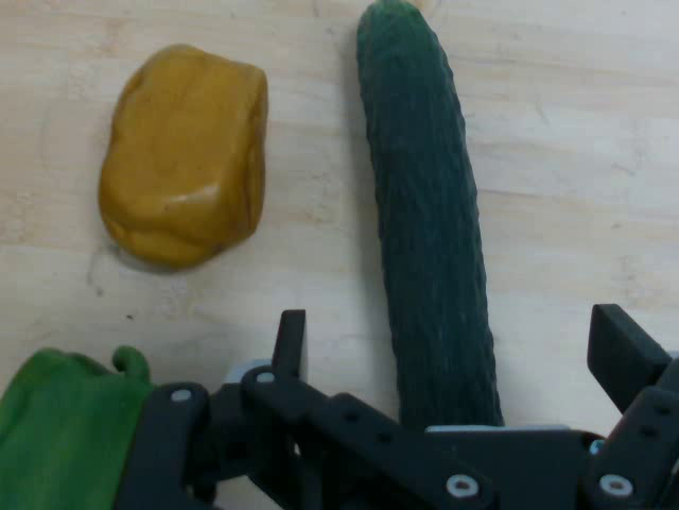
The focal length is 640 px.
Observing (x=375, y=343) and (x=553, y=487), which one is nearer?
(x=553, y=487)

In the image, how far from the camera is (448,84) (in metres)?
0.262

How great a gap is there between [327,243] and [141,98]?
0.092 metres

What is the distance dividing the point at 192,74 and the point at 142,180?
4.8 cm

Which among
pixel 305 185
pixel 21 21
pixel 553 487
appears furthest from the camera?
pixel 21 21

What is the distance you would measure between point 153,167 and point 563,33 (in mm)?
220

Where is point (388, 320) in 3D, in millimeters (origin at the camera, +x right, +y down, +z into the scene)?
(20, 27, 258)

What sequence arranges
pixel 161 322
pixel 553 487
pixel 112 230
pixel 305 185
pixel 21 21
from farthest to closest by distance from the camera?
pixel 21 21
pixel 305 185
pixel 161 322
pixel 112 230
pixel 553 487

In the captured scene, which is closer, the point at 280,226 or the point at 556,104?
the point at 280,226

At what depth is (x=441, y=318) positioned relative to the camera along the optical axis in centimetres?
22.7

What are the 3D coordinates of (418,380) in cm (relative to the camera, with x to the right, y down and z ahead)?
(2.7, 4.4, 22.3)

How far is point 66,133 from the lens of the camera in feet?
0.930

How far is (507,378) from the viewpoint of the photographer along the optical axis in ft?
0.825

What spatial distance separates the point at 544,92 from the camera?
0.310 metres

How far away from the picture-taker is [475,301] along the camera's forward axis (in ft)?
0.756

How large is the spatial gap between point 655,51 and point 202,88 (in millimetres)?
229

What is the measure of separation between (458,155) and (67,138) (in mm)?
169

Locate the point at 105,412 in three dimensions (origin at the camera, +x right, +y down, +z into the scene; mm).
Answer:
(-64, 43, 176)

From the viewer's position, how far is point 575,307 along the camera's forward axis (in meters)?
0.265

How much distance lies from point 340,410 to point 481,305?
127mm

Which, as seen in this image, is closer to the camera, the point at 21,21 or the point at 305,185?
the point at 305,185

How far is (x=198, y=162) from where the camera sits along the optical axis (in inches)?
8.91

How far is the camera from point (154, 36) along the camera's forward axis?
0.308m
